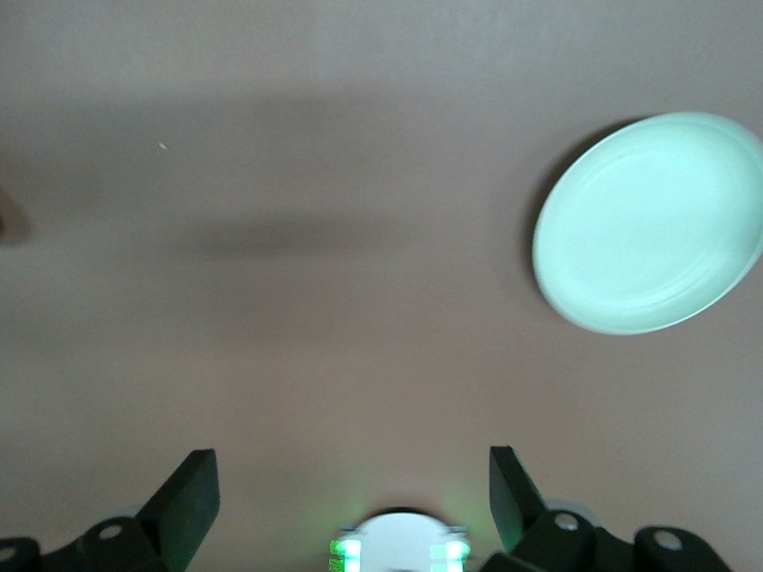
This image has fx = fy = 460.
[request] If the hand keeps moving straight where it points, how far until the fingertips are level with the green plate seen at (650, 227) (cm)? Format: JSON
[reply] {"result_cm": 31.0}
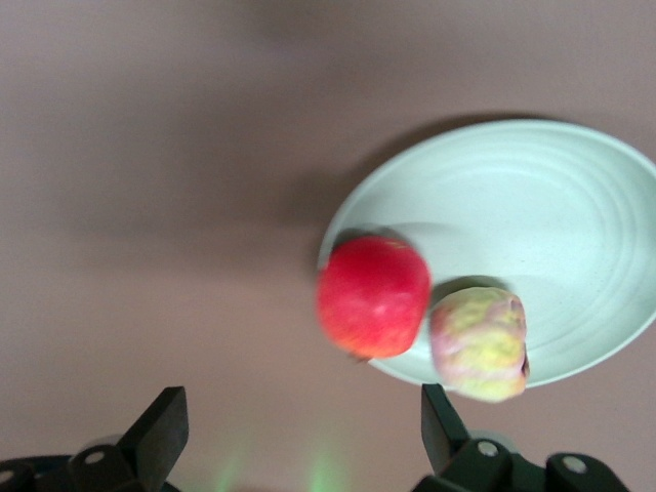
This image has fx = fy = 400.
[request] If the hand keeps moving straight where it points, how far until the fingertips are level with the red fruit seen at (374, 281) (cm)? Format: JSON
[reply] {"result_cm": 7.9}
